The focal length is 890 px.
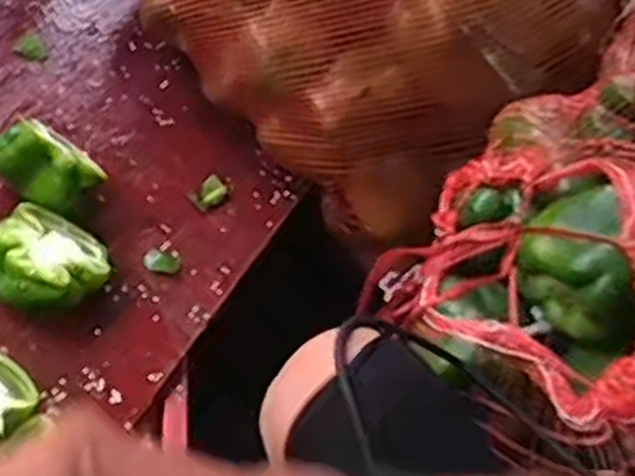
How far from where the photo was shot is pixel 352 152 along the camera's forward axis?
0.721m

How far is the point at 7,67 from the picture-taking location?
2.601ft

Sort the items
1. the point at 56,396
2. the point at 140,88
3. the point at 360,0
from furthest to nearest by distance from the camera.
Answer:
the point at 140,88 → the point at 360,0 → the point at 56,396

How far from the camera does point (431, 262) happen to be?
593 mm

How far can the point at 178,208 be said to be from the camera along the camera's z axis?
2.428ft

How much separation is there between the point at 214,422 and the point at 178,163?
311mm

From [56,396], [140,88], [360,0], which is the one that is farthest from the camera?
[140,88]

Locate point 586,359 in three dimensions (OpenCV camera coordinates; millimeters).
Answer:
(151, 68, 550)

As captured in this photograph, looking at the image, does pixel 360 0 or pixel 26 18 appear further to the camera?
pixel 26 18

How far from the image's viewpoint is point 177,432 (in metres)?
0.646

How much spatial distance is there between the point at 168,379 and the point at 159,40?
1.135 ft

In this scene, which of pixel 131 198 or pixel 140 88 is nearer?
pixel 131 198

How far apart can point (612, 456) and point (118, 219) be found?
15.98 inches

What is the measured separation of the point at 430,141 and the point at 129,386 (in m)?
0.300

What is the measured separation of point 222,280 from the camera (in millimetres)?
711

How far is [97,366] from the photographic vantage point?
2.121ft

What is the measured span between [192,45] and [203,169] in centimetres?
11.0

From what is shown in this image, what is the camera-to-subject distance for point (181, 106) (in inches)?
32.35

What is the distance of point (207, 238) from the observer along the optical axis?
28.85 inches

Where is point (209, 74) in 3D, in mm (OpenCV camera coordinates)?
(-93, -143, 759)

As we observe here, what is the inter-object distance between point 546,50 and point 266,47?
22.3cm

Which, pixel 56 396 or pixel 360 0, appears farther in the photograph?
pixel 360 0

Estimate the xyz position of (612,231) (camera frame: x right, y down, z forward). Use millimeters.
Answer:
(163, -5, 533)
